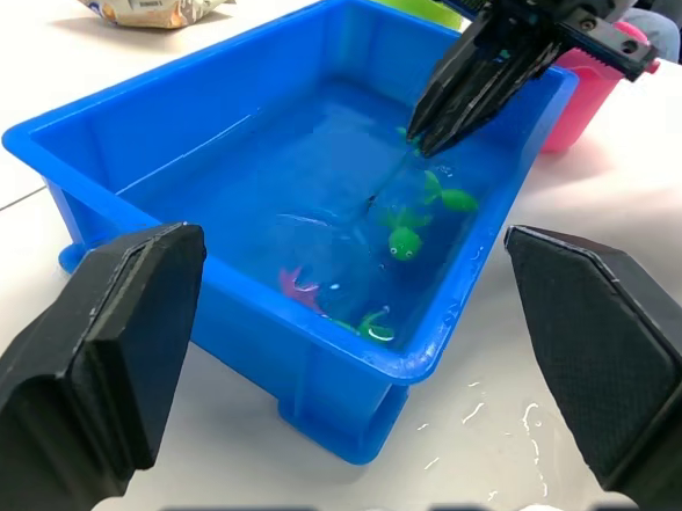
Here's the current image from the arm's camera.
Question: Point [340, 467] — depth? Answer in mm.
Answer: 183 mm

Question: Point [466, 78] — depth? Answer in mm.
Answer: 228 mm

Question: Point [131, 179] — depth? Answer in mm.
Answer: 245 mm

